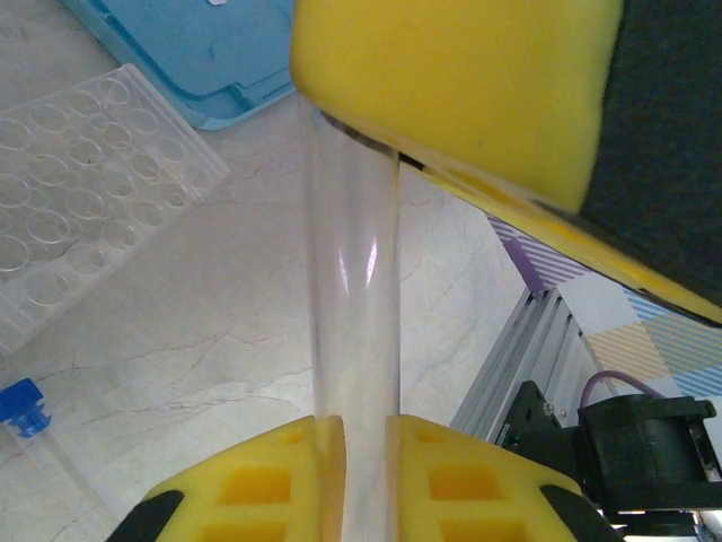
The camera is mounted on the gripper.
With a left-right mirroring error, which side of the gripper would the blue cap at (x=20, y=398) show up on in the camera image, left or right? Right.
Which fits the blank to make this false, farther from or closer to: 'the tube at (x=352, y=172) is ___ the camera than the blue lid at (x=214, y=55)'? Farther from.
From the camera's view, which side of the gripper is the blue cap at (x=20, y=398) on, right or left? Left.
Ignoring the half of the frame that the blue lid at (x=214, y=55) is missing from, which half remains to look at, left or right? Left.
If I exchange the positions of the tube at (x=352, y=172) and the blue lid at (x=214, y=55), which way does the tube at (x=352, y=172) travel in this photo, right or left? Left.
